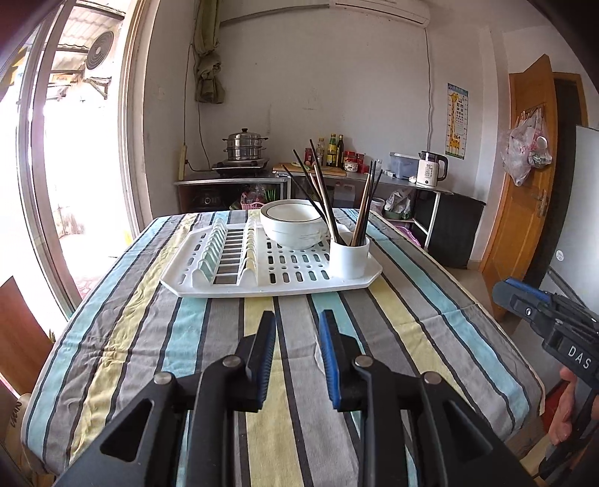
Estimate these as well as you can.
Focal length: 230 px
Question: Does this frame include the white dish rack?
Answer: Yes

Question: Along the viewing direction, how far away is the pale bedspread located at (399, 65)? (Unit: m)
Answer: Not in view

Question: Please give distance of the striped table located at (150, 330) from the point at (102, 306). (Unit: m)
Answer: 0.132

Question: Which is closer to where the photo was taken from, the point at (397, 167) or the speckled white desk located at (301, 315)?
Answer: Can't see any speckled white desk

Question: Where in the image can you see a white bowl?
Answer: (292, 223)

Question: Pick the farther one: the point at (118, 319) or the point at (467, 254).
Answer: point at (467, 254)

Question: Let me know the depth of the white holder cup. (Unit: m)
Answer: 0.364

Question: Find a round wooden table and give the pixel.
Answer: Round wooden table not visible

